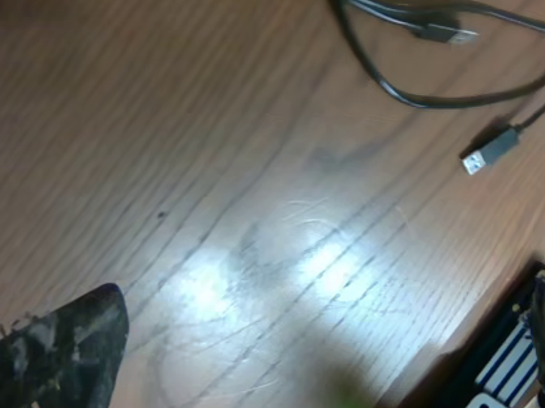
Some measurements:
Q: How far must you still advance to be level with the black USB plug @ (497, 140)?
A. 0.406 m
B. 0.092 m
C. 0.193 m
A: C
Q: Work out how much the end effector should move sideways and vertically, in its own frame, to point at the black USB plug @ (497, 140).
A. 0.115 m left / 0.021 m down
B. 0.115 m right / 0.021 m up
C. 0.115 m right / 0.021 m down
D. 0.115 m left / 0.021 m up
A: C
